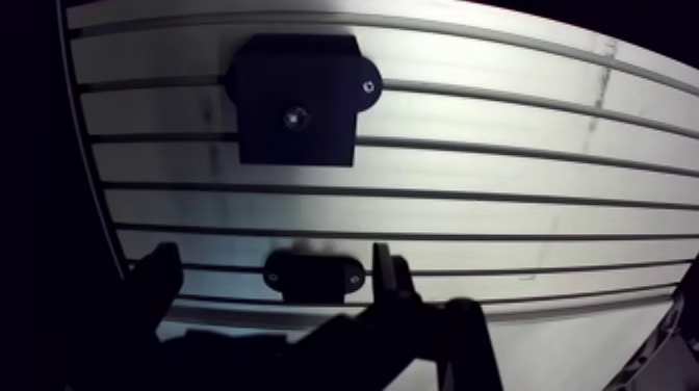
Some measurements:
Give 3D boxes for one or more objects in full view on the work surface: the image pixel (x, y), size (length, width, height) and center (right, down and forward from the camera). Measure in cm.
1. small black mounting bracket: [298, 99]; [11.3, 7.6, 7.5]; [-3.3, -7.0, 26.3] cm

